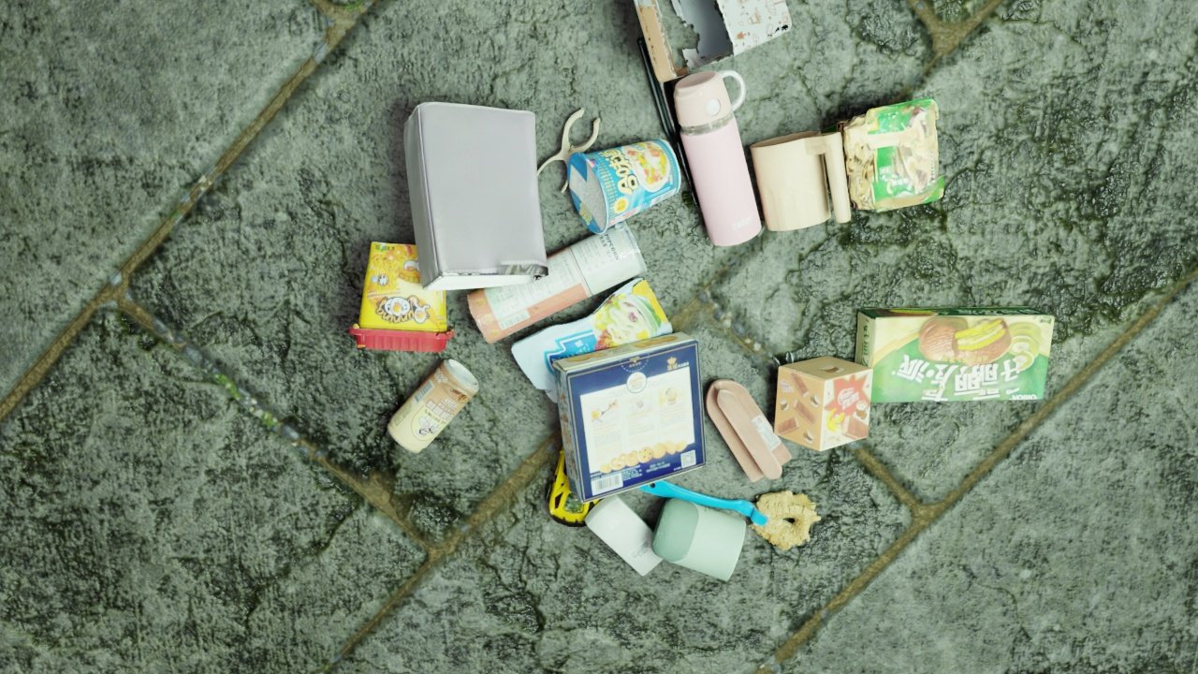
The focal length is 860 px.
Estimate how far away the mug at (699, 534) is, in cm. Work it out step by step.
Opposite edges: (658, 521), (741, 550)
Physical size ≈ 11.6 cm
Size in pixels = √((741 − 658)² + (550 − 521)²) = 88 px
Distance from the camera = focal length × physical size / size in pixels = 860 × 11.6 / 88 = 113.4 cm
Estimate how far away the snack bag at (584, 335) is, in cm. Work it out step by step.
Opposite edges: (527, 377), (659, 302)
Physical size ≈ 19.2 cm
Size in pixels = √((659 − 527)² + (377 − 302)²) = 152 px
Distance from the camera = focal length × physical size / size in pixels = 860 × 19.2 / 152 = 108.6 cm
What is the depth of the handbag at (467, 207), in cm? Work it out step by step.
Opposite edges: (475, 105), (475, 288)
Physical size ≈ 20.8 cm
Size in pixels = 288 − 105 = 183 px
Distance from the camera = focal length × physical size / size in pixels = 860 × 20.8 / 183 = 97.7 cm
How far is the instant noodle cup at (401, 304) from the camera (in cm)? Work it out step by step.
Opposite edges: (401, 244), (401, 350)
Physical size ≈ 12.8 cm
Size in pixels = 350 − 244 = 106 px
Distance from the camera = focal length × physical size / size in pixels = 860 × 12.8 / 106 = 103.8 cm
